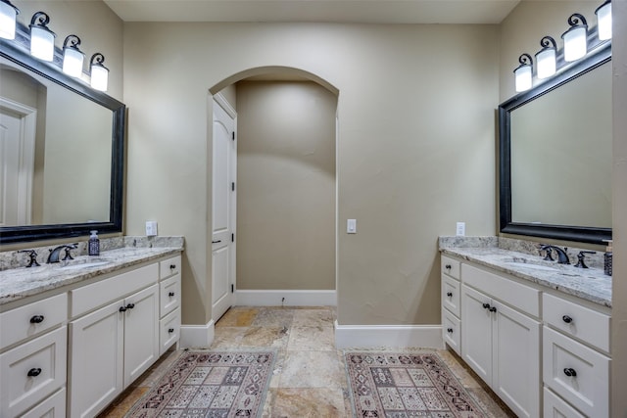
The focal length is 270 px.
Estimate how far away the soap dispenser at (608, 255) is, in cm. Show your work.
Endpoints: (608, 239), (608, 275)
Actual span ≈ 18.1 cm
Span in the image = 275 - 239 = 36 px
Depth = focal length * actual span / span in the image = 270 * 18.1 / 36 = 135.8 cm
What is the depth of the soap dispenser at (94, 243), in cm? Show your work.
Endpoints: (93, 230), (94, 256)
Actual span ≈ 18.2 cm
Span in the image = sqrt((94 - 93)^2 + (256 - 230)^2) = 26 px
Depth = focal length * actual span / span in the image = 270 * 18.2 / 26 = 189.0 cm
